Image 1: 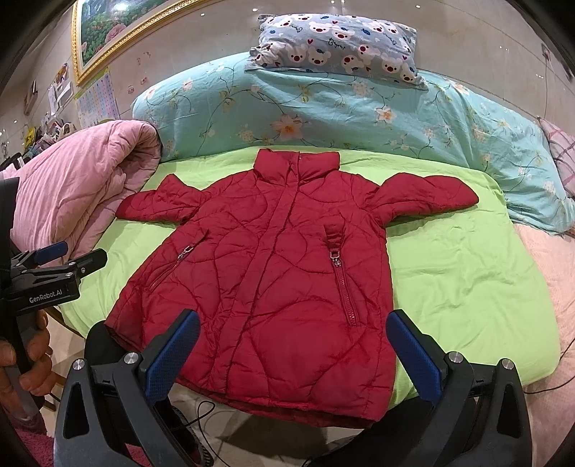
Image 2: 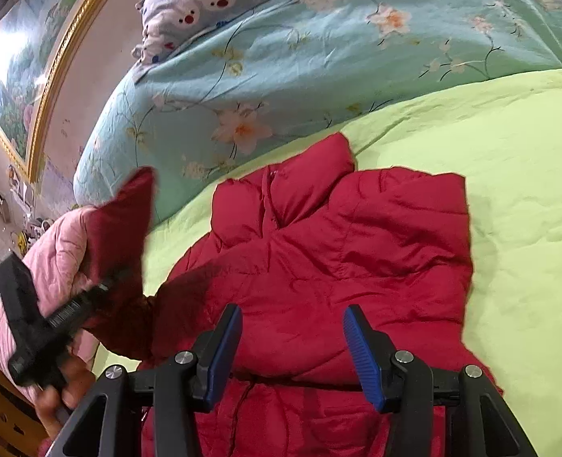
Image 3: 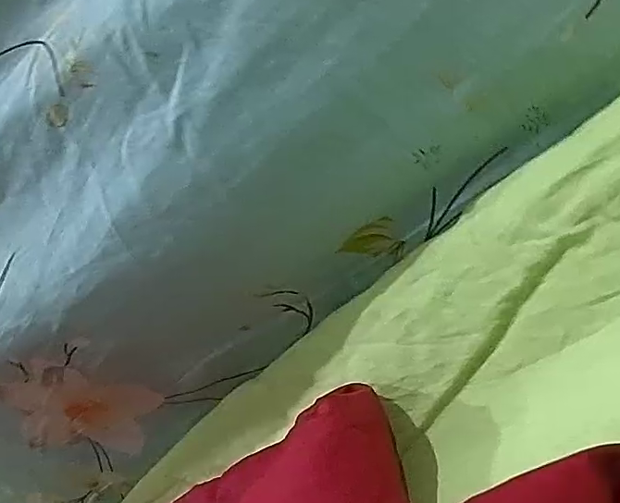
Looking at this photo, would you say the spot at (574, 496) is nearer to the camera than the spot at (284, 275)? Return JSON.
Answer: {"result": true}
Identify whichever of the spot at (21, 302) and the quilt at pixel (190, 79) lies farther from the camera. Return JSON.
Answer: {"result": "spot at (21, 302)"}
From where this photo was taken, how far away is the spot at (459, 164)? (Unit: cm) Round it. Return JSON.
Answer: {"result_cm": 20}
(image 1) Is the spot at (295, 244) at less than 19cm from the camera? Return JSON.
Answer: {"result": false}
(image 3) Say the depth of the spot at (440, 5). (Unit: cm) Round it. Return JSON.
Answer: {"result_cm": 17}
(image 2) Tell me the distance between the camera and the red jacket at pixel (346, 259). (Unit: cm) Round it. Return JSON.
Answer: {"result_cm": 22}
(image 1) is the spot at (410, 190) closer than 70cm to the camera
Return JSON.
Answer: {"result": true}
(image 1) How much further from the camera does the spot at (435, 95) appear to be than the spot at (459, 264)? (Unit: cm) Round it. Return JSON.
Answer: {"result_cm": 16}
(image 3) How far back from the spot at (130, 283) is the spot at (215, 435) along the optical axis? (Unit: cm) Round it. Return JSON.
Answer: {"result_cm": 6}
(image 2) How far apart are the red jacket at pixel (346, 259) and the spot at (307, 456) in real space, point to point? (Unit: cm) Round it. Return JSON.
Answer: {"result_cm": 17}
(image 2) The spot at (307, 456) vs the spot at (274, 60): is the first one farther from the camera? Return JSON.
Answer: {"result": false}
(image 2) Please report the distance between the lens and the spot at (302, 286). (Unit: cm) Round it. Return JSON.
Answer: {"result_cm": 23}
